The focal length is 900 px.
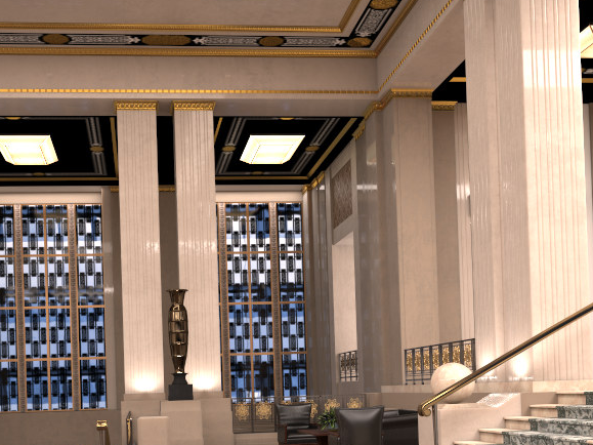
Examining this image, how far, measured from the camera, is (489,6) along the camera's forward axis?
12165 millimetres

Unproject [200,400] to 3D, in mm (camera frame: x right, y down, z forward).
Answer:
(-1551, 2851, 14340)

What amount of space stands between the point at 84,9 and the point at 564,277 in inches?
351

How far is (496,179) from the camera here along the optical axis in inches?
464

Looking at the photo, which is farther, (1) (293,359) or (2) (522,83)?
(1) (293,359)

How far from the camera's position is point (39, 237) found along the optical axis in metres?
23.2

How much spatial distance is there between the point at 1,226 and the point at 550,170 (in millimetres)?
16131

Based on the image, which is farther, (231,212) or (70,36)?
(231,212)

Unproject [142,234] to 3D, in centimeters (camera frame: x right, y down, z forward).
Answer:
(-276, 20, 1628)

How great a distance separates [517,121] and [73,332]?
49.1 ft

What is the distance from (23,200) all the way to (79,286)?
8.61ft

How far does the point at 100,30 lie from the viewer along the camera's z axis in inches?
622

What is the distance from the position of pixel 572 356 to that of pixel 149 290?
319 inches

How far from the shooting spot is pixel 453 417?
10024 millimetres

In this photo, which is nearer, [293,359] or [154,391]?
[154,391]

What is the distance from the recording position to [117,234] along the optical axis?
22.9m

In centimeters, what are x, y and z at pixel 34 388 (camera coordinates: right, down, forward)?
(-671, 417, 2242)

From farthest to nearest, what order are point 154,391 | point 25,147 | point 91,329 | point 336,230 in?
point 91,329 → point 336,230 → point 25,147 → point 154,391

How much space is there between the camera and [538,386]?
33.7 feet

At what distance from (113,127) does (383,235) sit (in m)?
5.96

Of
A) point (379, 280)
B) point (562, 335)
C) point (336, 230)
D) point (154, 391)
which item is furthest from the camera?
point (336, 230)

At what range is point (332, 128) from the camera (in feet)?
64.3

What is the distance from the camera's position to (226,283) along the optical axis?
936 inches
